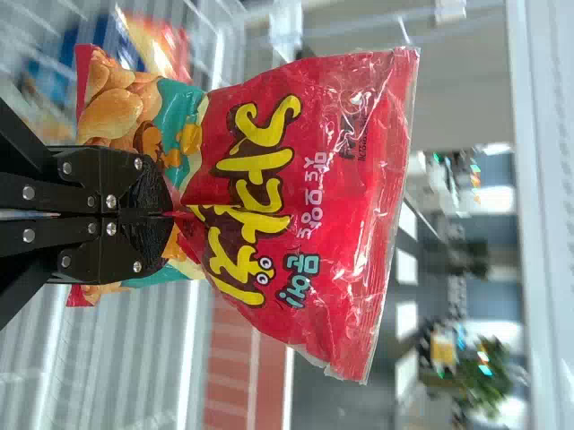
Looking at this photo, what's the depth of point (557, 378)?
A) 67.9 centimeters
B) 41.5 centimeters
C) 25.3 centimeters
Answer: C
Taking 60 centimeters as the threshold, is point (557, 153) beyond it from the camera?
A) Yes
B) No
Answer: B
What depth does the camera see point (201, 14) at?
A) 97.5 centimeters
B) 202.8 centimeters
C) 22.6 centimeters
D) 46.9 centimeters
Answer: D
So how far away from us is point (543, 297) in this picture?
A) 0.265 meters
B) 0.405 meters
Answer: A
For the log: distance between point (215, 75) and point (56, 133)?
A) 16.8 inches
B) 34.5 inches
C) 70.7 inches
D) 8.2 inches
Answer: D
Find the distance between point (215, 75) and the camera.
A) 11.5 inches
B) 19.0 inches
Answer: B
